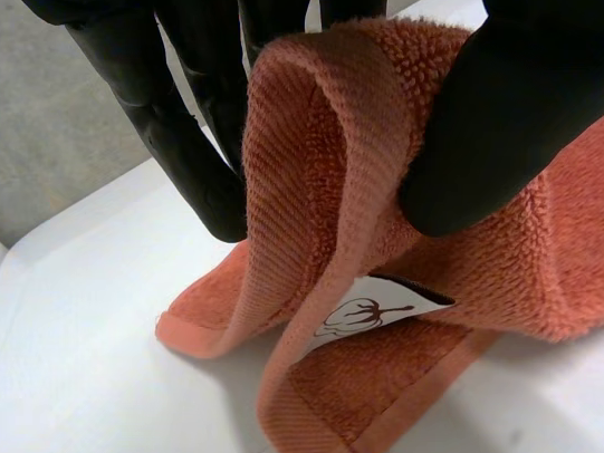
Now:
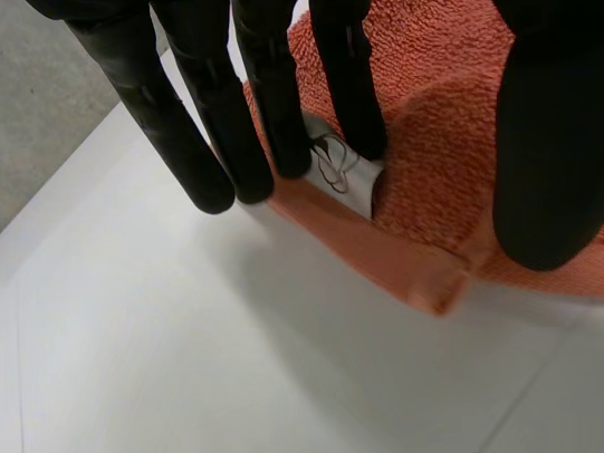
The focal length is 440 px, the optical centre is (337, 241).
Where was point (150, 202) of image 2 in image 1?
[149, 240]
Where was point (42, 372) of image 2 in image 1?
[21, 346]
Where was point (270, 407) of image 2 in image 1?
[147, 413]
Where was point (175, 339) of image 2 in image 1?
[116, 349]
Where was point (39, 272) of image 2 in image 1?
[53, 267]
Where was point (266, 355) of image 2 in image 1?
[162, 378]
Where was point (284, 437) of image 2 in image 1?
[145, 435]
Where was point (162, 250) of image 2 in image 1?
[139, 281]
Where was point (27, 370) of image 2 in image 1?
[11, 342]
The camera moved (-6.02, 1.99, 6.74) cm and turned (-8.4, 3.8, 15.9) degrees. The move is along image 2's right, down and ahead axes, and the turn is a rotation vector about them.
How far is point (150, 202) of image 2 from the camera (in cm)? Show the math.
In image 1: (149, 240)
Lens distortion: small
Without the rotation = (149, 240) rotated by (8.4, -3.8, -15.9) degrees = (111, 233)
Disparity in x = 111 − 150 = -39 px
Pixels from centre = 111 − 337 = -226 px
Depth = (focal length × move right − pixels from centre × move ahead) / disparity = (440 × (-6.02) − (-226) × 6.74) / (-39) = (-2648.8 − (-1523.24)) / (-39) = -1125.56 / (-39) = 28.9 cm
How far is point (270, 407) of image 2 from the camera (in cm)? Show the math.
In image 1: (147, 413)
Lens distortion: small
Without the rotation = (147, 413) rotated by (8.4, -3.8, -15.9) degrees = (168, 394)
Disparity in x = 168 − 270 = -102 px
Pixels from centre = 168 − 337 = -169 px
Depth = (focal length × move right − pixels from centre × move ahead) / disparity = (440 × (-6.02) − (-169) × 6.74) / (-102) = (-2648.8 − (-1139.06)) / (-102) = -1509.74 / (-102) = 14.8 cm
